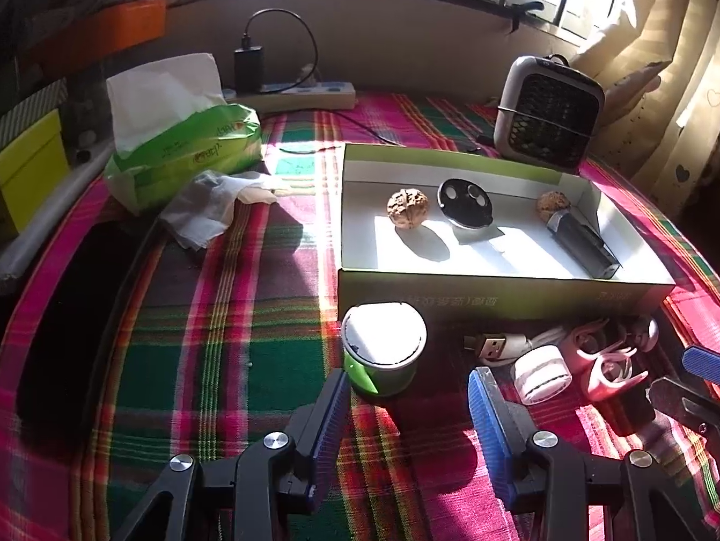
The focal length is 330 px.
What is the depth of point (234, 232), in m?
0.201
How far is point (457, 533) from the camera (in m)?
0.106
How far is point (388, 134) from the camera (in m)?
0.347
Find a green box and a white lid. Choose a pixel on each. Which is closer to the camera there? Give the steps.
Green box: pixel (535, 279), depth ≈ 15.9 cm
White lid: pixel (383, 334), depth ≈ 12.9 cm
Comparison: 12.9 < 15.9
Closer: white lid
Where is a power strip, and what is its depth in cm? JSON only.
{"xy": [327, 94], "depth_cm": 37.9}
